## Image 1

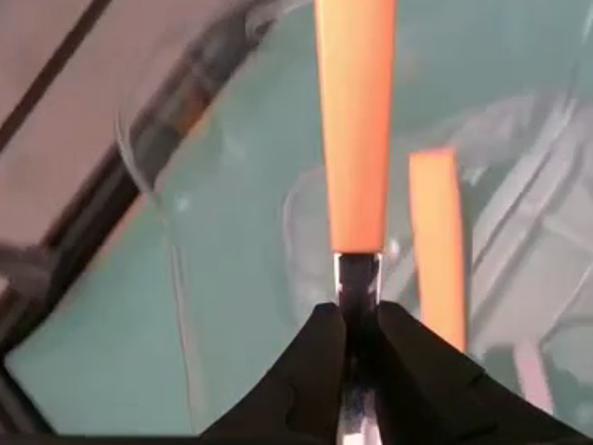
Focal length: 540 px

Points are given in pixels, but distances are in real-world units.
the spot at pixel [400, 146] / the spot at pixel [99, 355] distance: 0.182 m
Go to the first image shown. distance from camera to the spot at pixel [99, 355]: 0.275 m
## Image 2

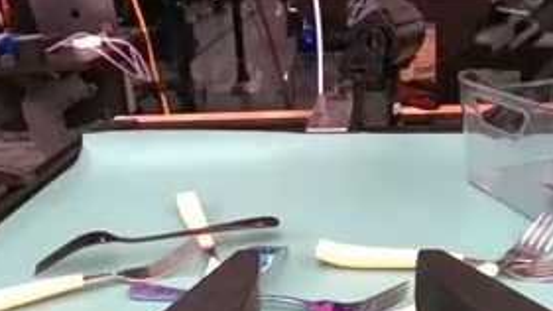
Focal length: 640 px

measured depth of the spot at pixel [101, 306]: 0.459 m
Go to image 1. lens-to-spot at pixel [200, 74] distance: 0.292 m
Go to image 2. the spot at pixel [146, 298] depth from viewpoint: 0.465 m
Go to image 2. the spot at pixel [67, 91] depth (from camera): 2.501 m
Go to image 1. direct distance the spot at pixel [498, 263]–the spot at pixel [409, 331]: 0.144 m
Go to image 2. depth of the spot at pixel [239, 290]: 0.086 m
